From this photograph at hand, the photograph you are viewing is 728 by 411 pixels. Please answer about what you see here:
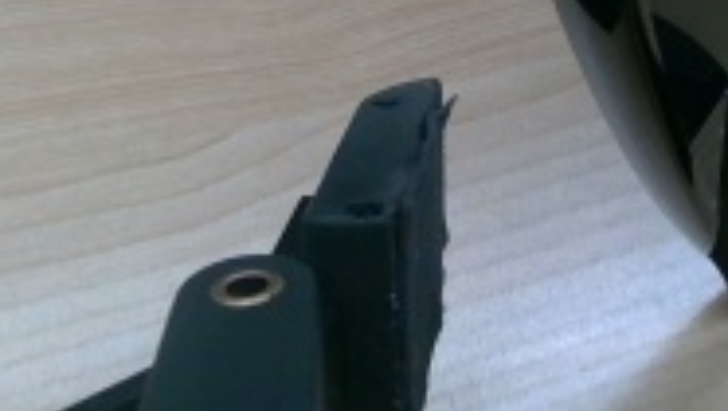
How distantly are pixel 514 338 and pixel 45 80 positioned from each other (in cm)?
12.1

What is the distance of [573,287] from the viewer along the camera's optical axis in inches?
6.45

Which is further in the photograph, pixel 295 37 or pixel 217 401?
pixel 295 37

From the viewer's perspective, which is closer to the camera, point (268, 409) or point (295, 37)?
point (268, 409)

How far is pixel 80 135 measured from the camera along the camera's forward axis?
0.194 m

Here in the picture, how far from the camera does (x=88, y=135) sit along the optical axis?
0.194 metres

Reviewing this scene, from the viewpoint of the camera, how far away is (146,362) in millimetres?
162

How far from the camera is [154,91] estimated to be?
20.0 cm

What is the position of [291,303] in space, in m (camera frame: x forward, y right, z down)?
(0.071, -0.005, 0.008)

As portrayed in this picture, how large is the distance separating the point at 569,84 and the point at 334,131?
0.182 feet

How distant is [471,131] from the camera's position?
0.187 meters

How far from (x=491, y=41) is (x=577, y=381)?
0.287 ft

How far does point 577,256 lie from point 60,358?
3.79 inches

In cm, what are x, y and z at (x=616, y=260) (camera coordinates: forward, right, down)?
(16.6, 5.0, 1.1)

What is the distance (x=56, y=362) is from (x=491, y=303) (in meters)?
0.078

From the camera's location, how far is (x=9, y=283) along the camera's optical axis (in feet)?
0.571

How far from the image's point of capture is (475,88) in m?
0.195

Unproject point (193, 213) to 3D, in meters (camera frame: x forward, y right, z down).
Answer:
(0.180, -0.033, 0.001)

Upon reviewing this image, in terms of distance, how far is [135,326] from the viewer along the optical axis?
0.167 m

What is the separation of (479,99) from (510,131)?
1.2 centimetres
